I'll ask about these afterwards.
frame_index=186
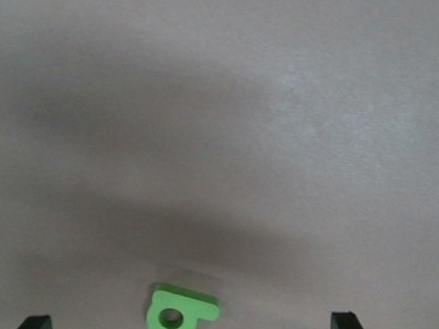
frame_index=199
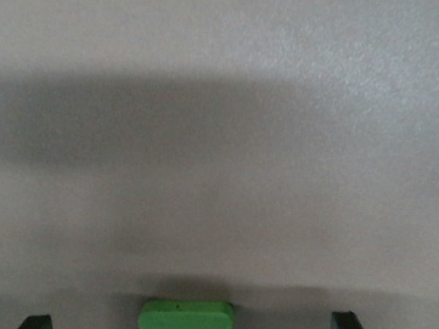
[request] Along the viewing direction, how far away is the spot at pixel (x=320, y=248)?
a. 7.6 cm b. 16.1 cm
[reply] b.
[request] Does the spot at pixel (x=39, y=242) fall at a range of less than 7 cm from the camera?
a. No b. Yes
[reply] a.
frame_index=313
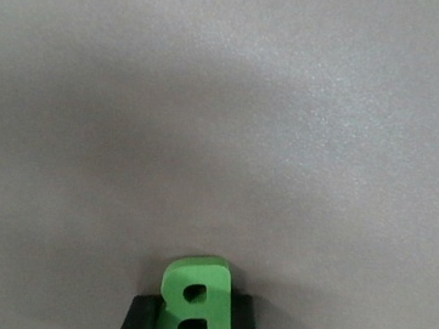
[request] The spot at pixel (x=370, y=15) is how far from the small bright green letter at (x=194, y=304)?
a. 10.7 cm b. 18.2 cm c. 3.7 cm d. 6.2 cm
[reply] a.
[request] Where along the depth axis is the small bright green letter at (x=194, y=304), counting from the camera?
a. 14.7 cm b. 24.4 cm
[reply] a.
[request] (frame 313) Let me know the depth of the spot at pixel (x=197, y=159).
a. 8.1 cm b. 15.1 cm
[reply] b.
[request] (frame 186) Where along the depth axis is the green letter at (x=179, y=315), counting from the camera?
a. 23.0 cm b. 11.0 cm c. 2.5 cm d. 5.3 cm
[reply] a.
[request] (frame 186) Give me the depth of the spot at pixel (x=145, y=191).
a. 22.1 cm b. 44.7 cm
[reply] a.
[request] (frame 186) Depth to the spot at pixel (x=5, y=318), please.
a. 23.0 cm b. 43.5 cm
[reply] a.
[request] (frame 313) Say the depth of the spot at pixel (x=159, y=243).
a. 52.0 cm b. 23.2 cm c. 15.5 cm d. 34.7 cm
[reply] c.
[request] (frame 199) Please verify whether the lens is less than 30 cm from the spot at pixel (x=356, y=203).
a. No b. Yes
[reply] b.
